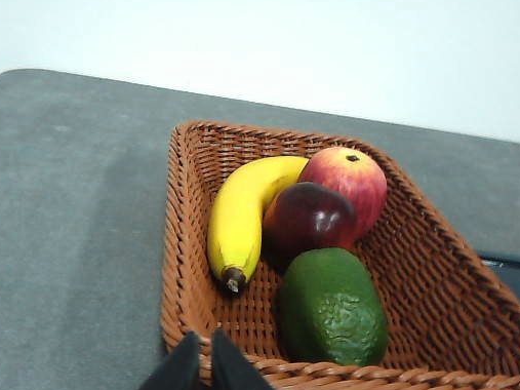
lateral offset of the banana from the gripper fingers?
1. left by 2.3 cm
2. right by 2.3 cm
Answer:
2
left or right to line up w/ the avocado?
1. right
2. left
Answer:
1
Sideways distance, fingertips to the wicker basket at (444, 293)?
1. right by 14.9 cm
2. left by 14.9 cm
Answer:
1
Do we move right or left to line up with the red-orange fruit at (347, 178)?
1. left
2. right
Answer:
2
distance from fingertips to the maroon fruit at (308, 219)?
1. 20.0 cm
2. 29.6 cm
3. 43.9 cm
Answer:
1
